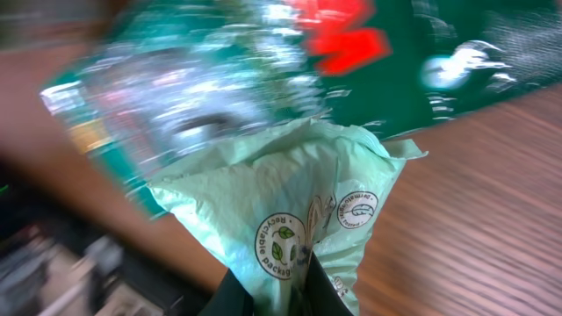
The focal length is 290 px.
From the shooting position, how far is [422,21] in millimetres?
117

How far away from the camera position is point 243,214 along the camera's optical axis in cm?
6.7

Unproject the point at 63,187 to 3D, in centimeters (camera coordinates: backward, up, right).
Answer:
(-27.1, -2.9, -20.6)

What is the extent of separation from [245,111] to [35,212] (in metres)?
0.285

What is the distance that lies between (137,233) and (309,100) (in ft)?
0.713

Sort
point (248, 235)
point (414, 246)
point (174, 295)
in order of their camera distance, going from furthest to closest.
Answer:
point (174, 295)
point (414, 246)
point (248, 235)

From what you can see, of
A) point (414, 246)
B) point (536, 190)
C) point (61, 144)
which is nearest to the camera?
point (536, 190)

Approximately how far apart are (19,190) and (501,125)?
0.417m

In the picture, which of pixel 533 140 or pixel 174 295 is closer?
pixel 533 140

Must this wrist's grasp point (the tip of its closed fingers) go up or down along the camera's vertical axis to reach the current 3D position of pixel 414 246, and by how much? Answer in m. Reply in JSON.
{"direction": "down", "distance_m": 0.020}

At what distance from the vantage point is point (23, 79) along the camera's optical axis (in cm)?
21.7

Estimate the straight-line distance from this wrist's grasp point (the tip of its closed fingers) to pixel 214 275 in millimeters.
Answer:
190

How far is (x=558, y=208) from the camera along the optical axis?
139 mm

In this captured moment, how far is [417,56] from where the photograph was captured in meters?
0.123

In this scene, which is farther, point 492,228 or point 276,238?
point 492,228

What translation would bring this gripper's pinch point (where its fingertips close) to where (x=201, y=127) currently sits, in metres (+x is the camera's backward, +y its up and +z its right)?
(-0.072, 0.052, -0.045)

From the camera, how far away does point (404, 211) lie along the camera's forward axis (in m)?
0.166

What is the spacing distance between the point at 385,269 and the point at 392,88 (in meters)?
0.125

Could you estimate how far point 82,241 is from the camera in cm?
29.0

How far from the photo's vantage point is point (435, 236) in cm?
16.8

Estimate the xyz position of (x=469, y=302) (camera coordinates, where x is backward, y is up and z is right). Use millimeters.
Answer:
(-182, -94, 124)

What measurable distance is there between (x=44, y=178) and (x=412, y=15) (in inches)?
13.16

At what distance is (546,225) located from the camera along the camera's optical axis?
0.473 ft

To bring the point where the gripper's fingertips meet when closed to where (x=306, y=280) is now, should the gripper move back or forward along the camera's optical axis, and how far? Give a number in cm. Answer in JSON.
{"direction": "back", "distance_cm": 2.4}

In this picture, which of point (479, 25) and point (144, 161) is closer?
point (479, 25)

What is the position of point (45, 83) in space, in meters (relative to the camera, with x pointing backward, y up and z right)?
(-0.212, 0.055, -0.176)

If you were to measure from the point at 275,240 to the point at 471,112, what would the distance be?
0.384ft
